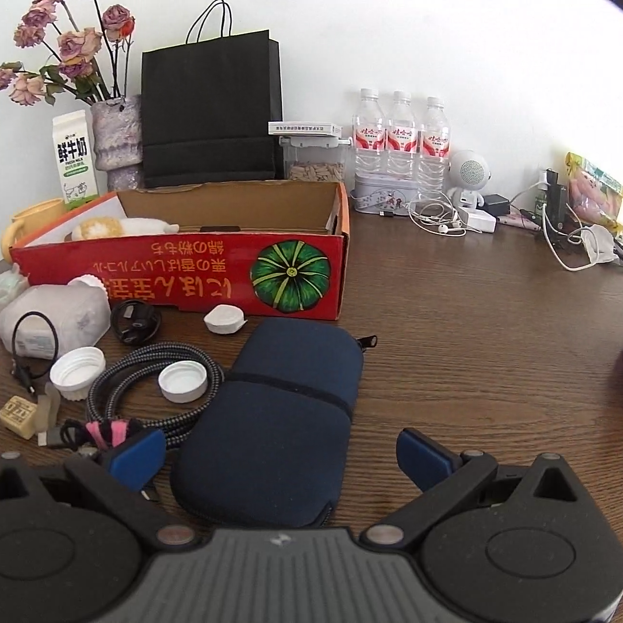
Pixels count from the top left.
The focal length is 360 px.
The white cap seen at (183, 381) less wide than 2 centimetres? Nope.
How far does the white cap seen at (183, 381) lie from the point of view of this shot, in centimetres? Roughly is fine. About 21 centimetres.
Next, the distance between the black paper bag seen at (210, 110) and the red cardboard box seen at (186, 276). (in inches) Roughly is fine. About 17 inches.
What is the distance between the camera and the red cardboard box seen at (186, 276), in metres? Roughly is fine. About 0.27 metres.
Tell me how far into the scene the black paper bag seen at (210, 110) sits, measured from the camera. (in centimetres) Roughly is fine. About 51 centimetres.
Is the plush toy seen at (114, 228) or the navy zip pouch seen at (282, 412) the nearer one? The navy zip pouch.
